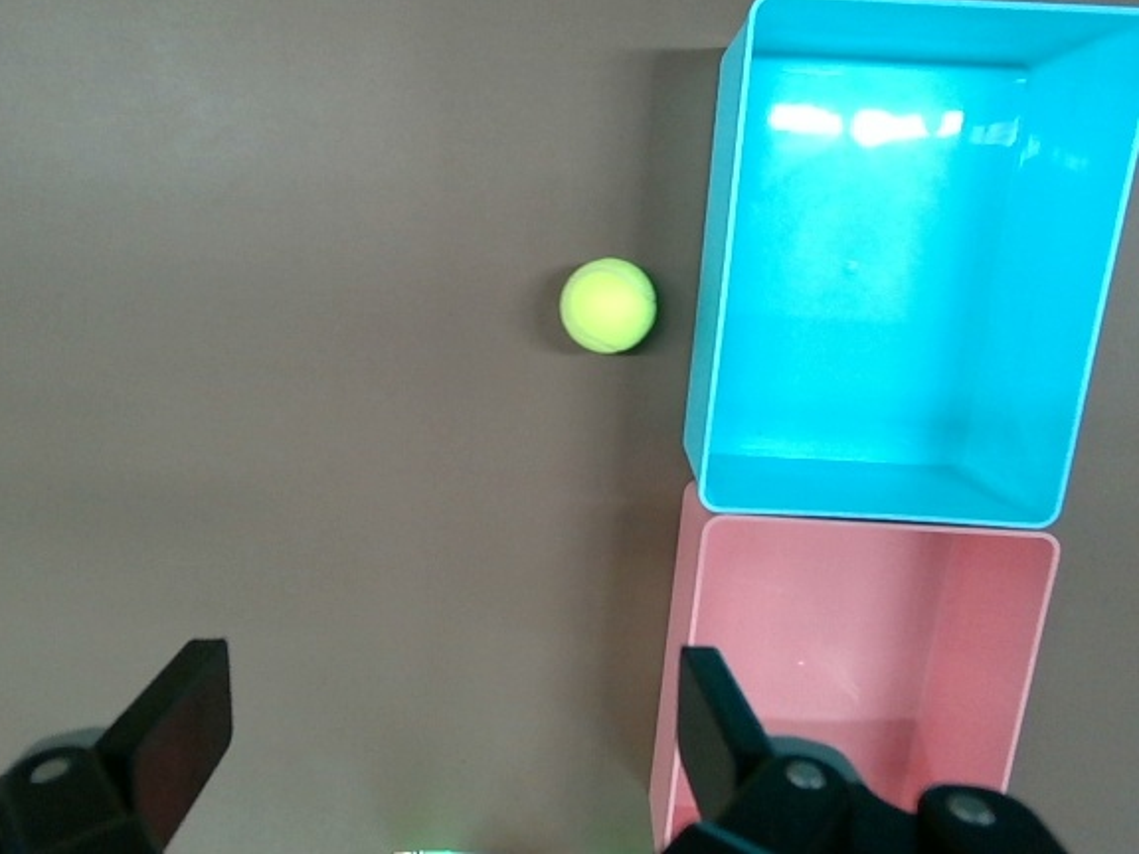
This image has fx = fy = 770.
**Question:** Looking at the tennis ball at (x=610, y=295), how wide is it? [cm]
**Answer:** roughly 6.7 cm

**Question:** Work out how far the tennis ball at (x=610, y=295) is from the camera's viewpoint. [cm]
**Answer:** Somewhere near 52.6 cm.

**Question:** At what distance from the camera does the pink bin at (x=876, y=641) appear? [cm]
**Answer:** 62.9 cm, roughly.

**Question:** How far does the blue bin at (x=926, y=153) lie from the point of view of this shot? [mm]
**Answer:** The blue bin at (x=926, y=153) sits about 552 mm away.

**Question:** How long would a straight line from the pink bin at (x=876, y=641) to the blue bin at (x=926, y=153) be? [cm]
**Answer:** Around 38.9 cm, point to point.

